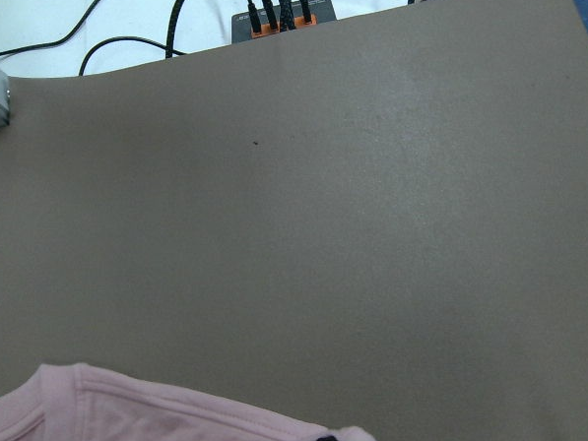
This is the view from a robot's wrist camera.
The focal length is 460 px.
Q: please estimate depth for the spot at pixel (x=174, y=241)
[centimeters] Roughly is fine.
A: Its depth is about 27 centimeters.
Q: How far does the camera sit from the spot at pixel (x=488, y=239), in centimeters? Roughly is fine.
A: I'd say 24 centimeters.
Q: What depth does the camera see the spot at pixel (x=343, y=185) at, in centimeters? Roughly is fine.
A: Close to 26 centimeters.
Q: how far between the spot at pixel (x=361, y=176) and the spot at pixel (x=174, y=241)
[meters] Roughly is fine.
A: Close to 0.12 meters.
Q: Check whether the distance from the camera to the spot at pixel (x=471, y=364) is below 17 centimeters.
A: Nope
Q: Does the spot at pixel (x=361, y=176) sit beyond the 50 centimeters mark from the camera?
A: Nope
